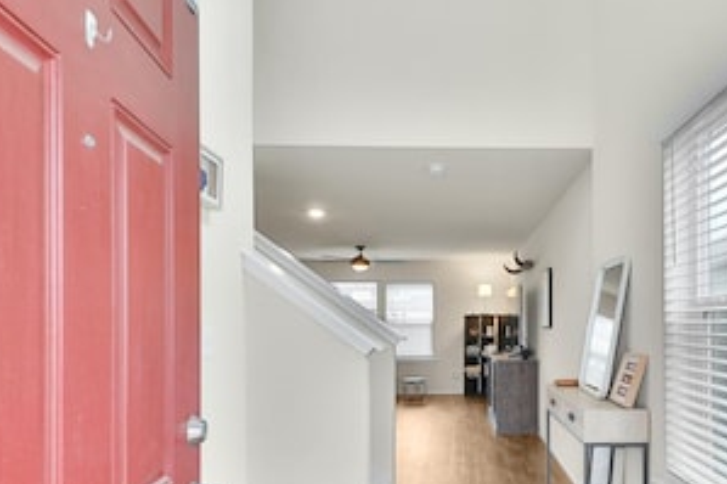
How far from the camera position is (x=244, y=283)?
280 centimetres

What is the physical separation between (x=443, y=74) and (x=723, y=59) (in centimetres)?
189

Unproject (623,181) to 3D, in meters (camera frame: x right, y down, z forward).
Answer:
(1.30, -0.29, 2.90)

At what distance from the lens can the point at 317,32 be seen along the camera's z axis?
3.69m

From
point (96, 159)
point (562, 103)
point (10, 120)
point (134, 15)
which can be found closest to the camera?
point (10, 120)

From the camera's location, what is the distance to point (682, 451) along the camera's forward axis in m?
2.06

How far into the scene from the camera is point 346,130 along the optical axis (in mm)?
3635

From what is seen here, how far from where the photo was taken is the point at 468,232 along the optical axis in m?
6.59

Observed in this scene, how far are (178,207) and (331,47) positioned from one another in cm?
267

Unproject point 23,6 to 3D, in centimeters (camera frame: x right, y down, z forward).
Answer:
(-33, -23, 73)

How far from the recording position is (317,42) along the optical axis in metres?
3.68

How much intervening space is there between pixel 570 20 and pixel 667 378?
2.21 meters

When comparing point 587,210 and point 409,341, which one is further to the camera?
point 409,341

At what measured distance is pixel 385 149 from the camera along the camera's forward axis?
367 centimetres

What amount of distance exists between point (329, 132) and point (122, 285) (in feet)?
9.14

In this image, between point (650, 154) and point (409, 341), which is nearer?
point (650, 154)

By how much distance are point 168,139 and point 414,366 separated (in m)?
9.32

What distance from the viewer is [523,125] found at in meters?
3.51

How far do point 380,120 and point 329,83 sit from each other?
0.34 m

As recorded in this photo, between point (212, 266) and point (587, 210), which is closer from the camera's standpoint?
point (212, 266)

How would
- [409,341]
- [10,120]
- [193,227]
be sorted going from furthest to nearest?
[409,341]
[193,227]
[10,120]

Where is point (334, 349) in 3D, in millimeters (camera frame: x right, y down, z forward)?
(-101, 479, 2687)

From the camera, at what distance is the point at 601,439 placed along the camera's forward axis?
245 cm
